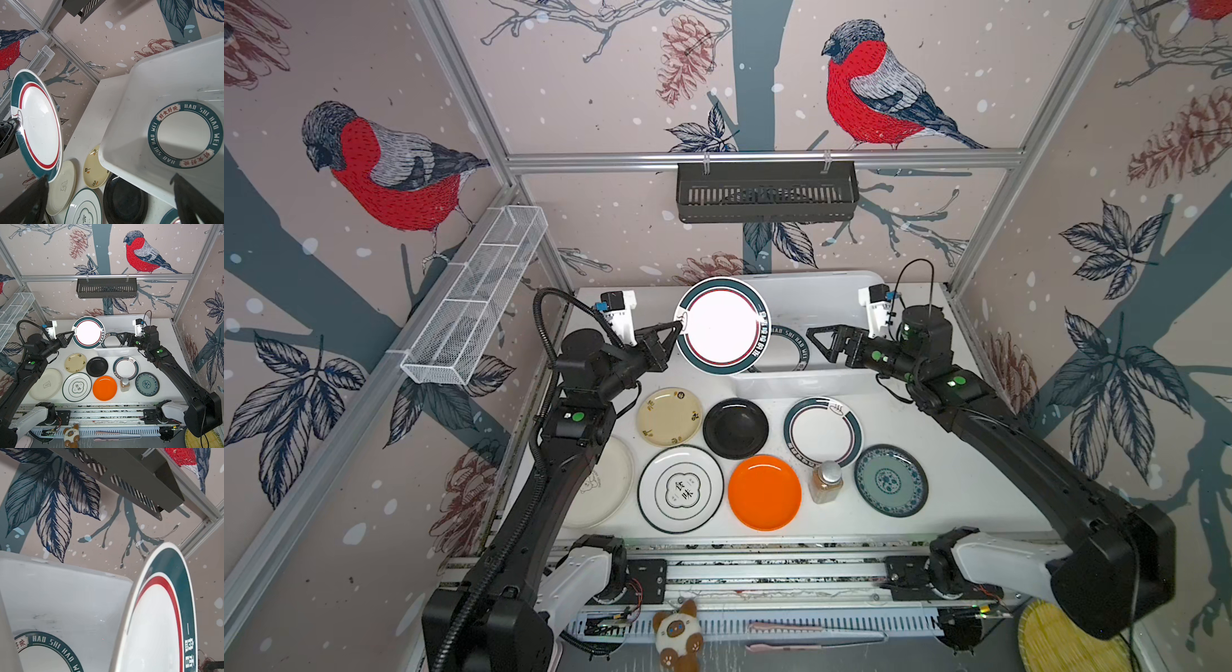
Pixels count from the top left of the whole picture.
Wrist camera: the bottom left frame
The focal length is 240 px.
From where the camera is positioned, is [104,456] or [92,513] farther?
[92,513]

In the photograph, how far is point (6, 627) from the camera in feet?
0.983

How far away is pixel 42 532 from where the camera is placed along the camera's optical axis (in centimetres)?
59.9

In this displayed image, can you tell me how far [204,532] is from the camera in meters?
0.884

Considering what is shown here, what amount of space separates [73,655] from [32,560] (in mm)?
223

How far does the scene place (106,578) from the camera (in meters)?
0.586

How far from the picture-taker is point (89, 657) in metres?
0.560

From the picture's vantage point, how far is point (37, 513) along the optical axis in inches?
22.01

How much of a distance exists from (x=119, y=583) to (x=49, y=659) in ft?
0.832

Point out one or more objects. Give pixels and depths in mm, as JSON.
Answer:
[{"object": "plastic bin", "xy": [3, 669], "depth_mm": 291}]

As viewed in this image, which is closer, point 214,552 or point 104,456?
point 104,456

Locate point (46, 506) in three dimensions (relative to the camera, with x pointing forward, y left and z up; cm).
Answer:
(55.9, 15.3, 11.3)

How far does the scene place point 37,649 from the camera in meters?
0.470

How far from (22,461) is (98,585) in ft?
0.976

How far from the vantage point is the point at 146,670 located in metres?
0.155

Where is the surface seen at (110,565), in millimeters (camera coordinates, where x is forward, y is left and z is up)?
(819, 7, -21)

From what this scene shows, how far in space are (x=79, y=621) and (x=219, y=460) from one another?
0.585 metres

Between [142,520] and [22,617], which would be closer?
[22,617]
